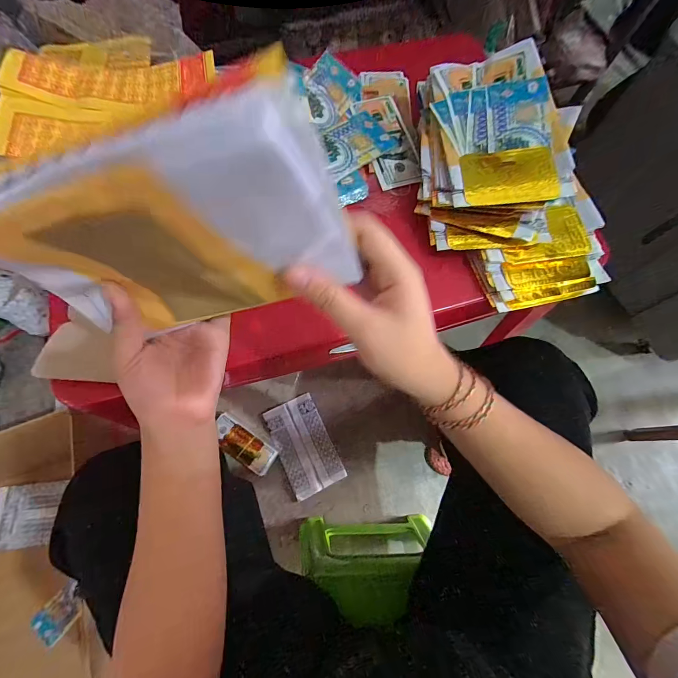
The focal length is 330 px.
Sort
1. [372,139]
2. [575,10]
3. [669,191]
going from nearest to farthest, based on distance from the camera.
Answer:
1. [372,139]
2. [669,191]
3. [575,10]

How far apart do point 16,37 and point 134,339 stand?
1.251ft

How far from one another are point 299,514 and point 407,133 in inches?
29.39

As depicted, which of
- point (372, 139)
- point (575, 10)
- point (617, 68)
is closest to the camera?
point (372, 139)

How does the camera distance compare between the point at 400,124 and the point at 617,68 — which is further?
the point at 617,68

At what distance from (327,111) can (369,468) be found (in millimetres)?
704

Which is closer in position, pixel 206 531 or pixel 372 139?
pixel 206 531

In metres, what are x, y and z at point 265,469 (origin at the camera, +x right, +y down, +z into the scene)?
(-0.163, 0.287, 0.721)

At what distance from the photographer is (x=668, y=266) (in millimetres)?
730

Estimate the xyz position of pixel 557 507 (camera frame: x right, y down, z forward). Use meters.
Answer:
(0.175, 0.134, 0.261)

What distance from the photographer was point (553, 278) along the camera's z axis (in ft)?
1.17

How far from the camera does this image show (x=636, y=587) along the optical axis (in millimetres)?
245

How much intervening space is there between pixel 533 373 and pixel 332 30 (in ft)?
3.99

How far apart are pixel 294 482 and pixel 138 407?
1.911 feet

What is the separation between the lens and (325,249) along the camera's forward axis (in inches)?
7.21

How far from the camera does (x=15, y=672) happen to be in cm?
68.1

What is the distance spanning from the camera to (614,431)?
81.3 cm

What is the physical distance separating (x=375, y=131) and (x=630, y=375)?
0.95 meters

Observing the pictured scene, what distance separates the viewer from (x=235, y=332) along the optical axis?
1.213 feet

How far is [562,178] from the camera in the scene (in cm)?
34.1

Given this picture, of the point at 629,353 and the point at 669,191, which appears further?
the point at 629,353

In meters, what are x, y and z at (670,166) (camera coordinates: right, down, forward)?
(0.709, -0.368, 0.699)

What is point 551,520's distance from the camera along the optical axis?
10.68 inches
